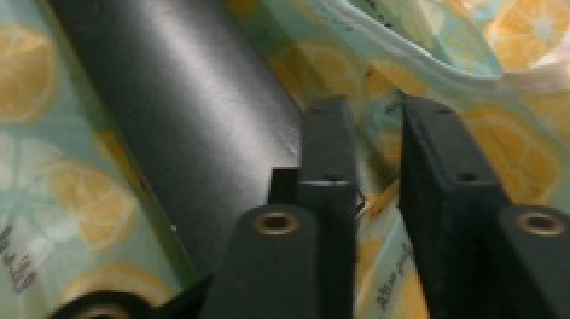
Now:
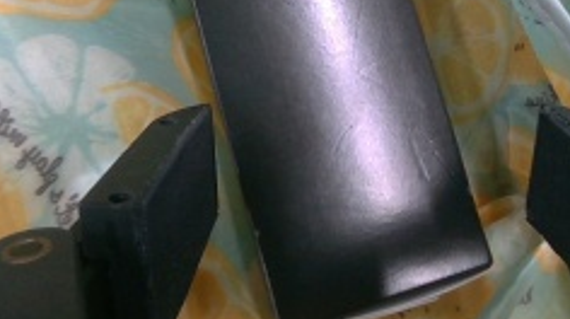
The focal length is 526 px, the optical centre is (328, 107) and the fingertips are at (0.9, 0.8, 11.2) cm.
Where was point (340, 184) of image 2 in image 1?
[230, 175]
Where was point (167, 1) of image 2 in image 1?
[86, 115]
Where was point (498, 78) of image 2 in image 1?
[361, 102]
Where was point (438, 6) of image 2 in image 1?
[298, 65]
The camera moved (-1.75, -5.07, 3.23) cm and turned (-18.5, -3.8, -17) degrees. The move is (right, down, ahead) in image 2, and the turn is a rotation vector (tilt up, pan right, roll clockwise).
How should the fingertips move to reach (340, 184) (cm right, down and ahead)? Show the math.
Match in image 1: (230, 175)
Lens distortion: small
Corrected for the turn = (230, 175) rotated by (18.5, 3.8, 17) degrees = (274, -21)
Shift in y = -21 − 184 = -205 px
Pixels from centre = -21 − 107 = -128 px
Depth = (focal length × move down − pixels from centre × move ahead) ÷ shift = (526 × (-5.07) − (-128) × 3.23) ÷ (-205) = (-2666.82 − (-413.44)) ÷ (-205) = -2253.38 ÷ (-205) = 11.0 cm
Right of the camera = (x − centre x) × depth ÷ focal length = (340 − 328) × 11.0 ÷ 526 = 0.3 cm
Down from the camera = (y − centre y) × depth ÷ focal length = (184 − 107) × 11.0 ÷ 526 = 1.6 cm
Offset = (right, down, depth) − fingertips = (0.3, 1.6, 11.0) − (0.9, 0.8, 11.2) = (-0.6, 0.8, -0.2) cm
Between the fingers? yes
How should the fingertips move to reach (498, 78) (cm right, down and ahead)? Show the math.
Match in image 1: (361, 102)
Lens distortion: small
Corrected for the turn = (361, 102) rotated by (18.5, 3.8, 17) degrees = (425, -56)
Shift in y = -56 − 78 = -134 px
Pixels from centre = -56 − 107 = -163 px
Depth = (focal length × move down − pixels from centre × move ahead) ÷ shift = (526 × (-5.07) − (-163) × 3.23) ÷ (-134) = (-2666.82 − (-526.49)) ÷ (-134) = -2140.33 ÷ (-134) = 16.0 cm
Right of the camera = (x − centre x) × depth ÷ focal length = (498 − 328) × 16.0 ÷ 526 = 5.2 cm
Down from the camera = (y − centre y) × depth ÷ focal length = (78 − 107) × 16.0 ÷ 526 = -0.9 cm
Offset = (right, down, depth) − fingertips = (5.2, -0.9, 16.0) − (0.9, 0.8, 11.2) = (4.3, -1.7, 4.8) cm
Between the fingers? no
